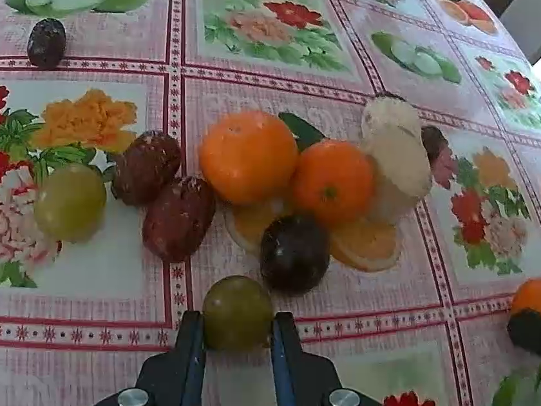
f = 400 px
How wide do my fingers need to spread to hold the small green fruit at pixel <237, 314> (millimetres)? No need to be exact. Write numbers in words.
twenty-one millimetres
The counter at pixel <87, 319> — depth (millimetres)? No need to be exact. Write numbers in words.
one hundred nineteen millimetres
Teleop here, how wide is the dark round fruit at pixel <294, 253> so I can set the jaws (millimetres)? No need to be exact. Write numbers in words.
twenty-five millimetres
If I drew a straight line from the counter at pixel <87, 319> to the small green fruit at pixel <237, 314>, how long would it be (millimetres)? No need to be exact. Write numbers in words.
forty-nine millimetres
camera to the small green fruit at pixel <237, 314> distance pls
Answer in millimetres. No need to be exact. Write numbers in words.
one hundred twelve millimetres
